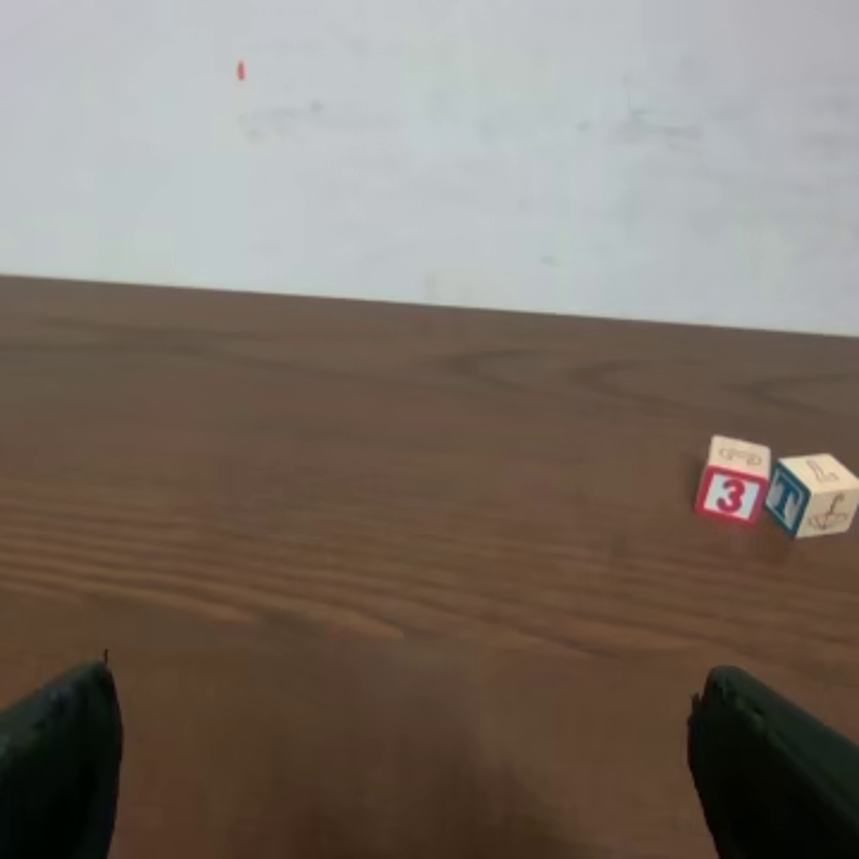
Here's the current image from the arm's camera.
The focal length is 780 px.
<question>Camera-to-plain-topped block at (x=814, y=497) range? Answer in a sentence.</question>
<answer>The plain-topped block at (x=814, y=497) is at a depth of 374 millimeters.</answer>
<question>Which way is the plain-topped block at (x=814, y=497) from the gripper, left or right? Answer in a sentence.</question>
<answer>Relative to the gripper, the plain-topped block at (x=814, y=497) is on the right.</answer>
